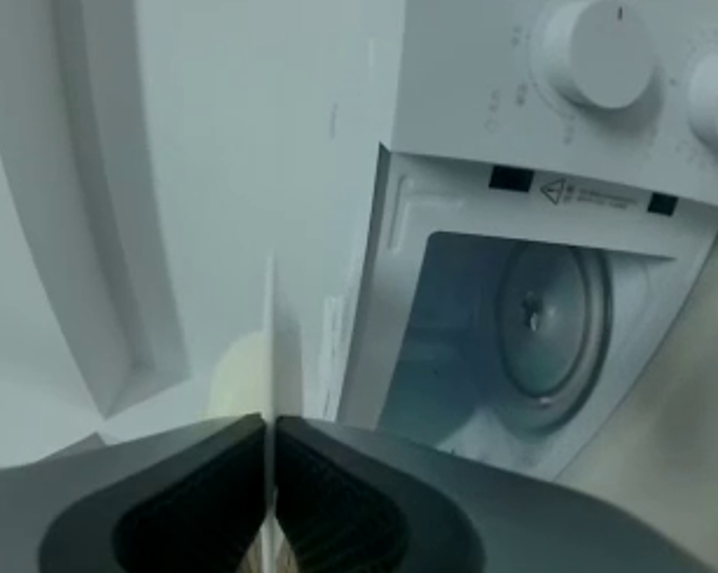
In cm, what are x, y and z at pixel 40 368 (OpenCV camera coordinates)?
(-63.9, 19.1, 54.3)

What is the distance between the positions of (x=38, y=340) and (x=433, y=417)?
68.7 cm

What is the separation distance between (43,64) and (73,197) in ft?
0.759

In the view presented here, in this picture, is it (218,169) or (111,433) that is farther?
(111,433)

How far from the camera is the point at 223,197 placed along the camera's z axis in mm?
516

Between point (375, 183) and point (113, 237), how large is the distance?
23.69 inches

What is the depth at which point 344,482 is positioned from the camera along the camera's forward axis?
0.082m

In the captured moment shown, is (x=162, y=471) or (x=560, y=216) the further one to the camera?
(x=560, y=216)

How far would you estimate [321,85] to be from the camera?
1.404 ft

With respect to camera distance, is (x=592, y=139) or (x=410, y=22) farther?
(x=592, y=139)

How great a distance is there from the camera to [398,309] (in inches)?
8.28

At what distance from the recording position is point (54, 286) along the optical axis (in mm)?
450

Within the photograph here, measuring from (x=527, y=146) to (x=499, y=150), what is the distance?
1.2 cm

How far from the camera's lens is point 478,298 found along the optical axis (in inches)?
20.63

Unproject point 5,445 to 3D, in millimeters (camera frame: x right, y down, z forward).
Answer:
(-727, 375, 500)

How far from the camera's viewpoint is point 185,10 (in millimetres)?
352

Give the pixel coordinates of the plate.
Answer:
[272,326]

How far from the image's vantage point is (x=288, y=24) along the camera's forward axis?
0.379 metres
